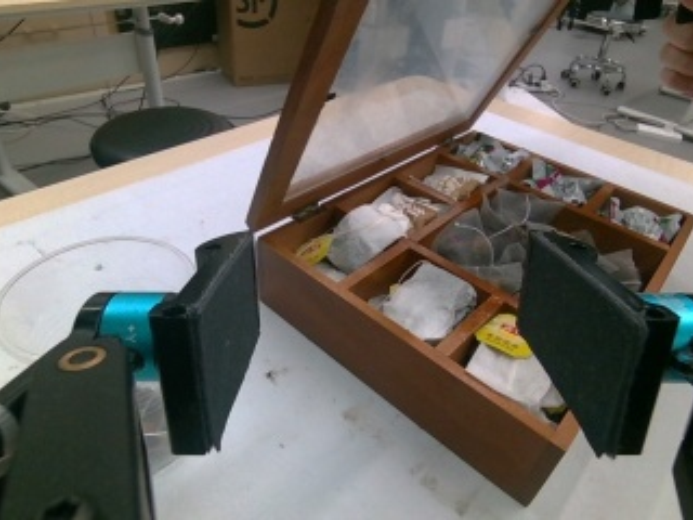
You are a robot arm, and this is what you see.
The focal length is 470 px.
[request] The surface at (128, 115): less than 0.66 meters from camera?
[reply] No.
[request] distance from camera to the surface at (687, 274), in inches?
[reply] 14.9 inches.
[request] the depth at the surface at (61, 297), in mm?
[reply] 195 millimeters.
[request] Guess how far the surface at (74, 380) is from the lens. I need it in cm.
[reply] 6.0 centimeters.
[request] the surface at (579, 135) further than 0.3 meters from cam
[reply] Yes.
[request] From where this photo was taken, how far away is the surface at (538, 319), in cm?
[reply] 10.6 centimeters.
